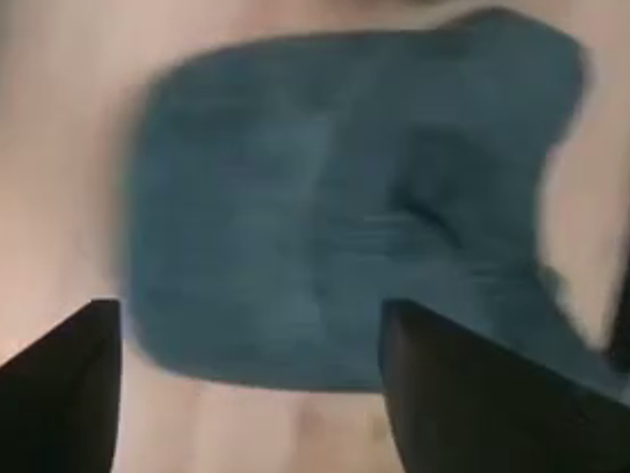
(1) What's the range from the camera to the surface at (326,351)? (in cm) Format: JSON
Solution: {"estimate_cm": 30.4}
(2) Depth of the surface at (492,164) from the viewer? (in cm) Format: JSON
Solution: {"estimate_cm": 30.5}
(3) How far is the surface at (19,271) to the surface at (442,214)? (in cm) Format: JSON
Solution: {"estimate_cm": 17.1}
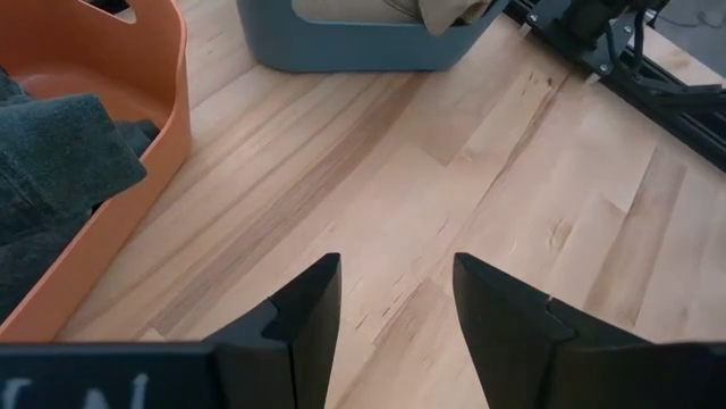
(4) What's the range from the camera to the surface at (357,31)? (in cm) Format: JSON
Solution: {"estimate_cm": 33.2}
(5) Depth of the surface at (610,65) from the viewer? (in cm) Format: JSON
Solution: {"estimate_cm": 47.0}
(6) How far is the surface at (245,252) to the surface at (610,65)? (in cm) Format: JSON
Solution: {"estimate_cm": 50.0}
